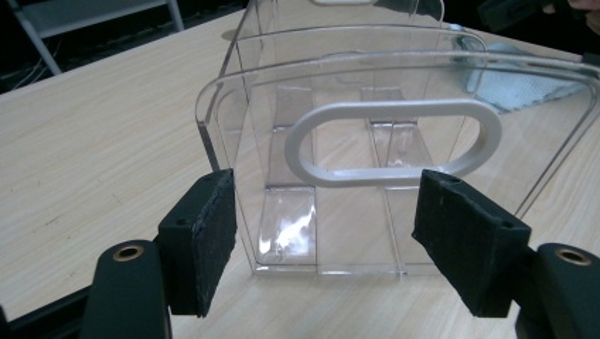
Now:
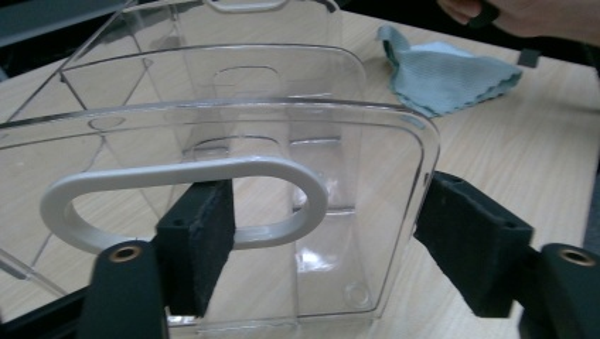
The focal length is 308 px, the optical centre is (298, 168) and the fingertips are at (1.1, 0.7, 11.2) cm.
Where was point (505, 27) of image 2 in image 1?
[587, 27]
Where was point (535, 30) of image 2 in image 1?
out of view
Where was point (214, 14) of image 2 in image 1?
[310, 6]
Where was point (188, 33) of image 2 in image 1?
[282, 21]
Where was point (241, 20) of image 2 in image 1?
[336, 14]
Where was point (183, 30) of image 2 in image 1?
[278, 18]
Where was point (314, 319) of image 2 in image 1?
[417, 271]
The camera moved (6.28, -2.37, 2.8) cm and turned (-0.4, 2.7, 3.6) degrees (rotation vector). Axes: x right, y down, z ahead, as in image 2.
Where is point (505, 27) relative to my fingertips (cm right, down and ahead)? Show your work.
Same point in image 1: (587, 27)
Lens distortion: small
Without the rotation = (587, 27) rotated by (0.4, -2.7, -3.6) degrees = (553, 13)
Shift in x = 553 − 505 = 48 px
Pixels from centre = 553 − 298 = 255 px
Depth = (focal length × move right − pixels from centre × move ahead) ÷ shift = (308 × 6.28 − 255 × 2.8) ÷ 48 = (1934.24 − 714) ÷ 48 = 1220.24 ÷ 48 = 25.4 cm
Right of the camera ≈ 17.3 cm
Down from the camera ≈ -11.9 cm
From the fingertips = (right, down, depth) − fingertips = (17.3, -11.9, 25.4) − (1.1, 0.7, 11.2) = (16.2, -12.6, 14.2) cm
If I closed now, would that point be between the fingertips? no
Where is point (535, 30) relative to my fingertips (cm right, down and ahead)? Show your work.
Same point in image 1: out of view, so can't triangulate
Depth ≈ 24.9 cm
Right of the camera ≈ 19.4 cm
Down from the camera ≈ -11.4 cm
From the fingertips = (right, down, depth) − fingertips = (19.4, -11.4, 24.9) − (1.1, 0.7, 11.2) = (18.3, -12.1, 13.7) cm
If I closed now, would that point be between the fingertips? no
